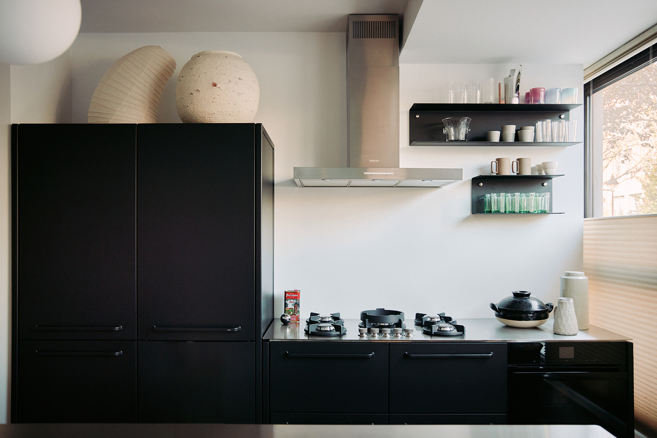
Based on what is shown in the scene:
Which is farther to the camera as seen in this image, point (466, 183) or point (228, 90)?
point (466, 183)

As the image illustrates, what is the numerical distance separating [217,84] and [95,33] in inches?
44.9

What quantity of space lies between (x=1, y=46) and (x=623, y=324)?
9.85ft

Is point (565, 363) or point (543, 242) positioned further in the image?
point (543, 242)

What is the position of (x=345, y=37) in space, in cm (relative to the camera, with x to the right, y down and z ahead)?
(11, -118, 269)

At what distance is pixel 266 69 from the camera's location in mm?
2691

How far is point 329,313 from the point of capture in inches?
106

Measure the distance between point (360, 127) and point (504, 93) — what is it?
0.98 metres

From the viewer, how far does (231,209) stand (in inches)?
82.7

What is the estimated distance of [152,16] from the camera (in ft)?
8.15

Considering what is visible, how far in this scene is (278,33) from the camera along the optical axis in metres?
2.70

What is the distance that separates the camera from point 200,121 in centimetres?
223

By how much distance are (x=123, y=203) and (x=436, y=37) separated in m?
1.93

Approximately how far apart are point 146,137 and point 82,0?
0.96 m

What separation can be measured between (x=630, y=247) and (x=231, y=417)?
7.76 ft

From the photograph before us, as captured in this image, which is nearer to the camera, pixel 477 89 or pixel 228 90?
pixel 228 90

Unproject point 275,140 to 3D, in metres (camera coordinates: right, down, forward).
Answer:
(-0.34, -0.51, 2.68)

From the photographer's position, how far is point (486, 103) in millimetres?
2607

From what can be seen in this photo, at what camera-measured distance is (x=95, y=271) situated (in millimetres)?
2090

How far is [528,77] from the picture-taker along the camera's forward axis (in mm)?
2738

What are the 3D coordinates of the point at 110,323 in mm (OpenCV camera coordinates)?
(-1102, 526, 2090)
